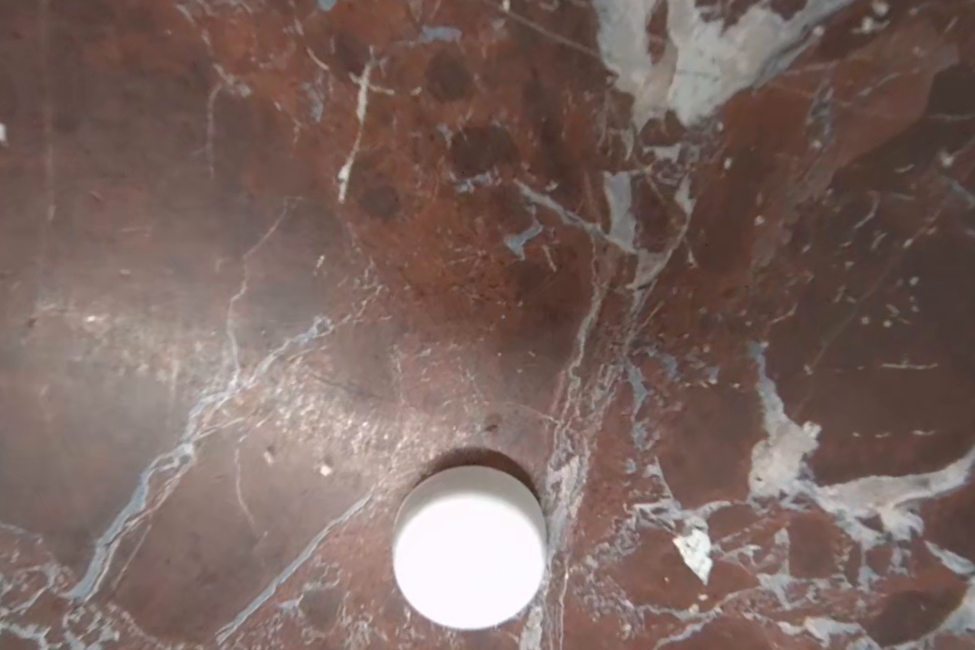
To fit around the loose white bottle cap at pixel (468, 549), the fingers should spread 1.5 in.
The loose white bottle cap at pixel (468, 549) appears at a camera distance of 6.0 in.
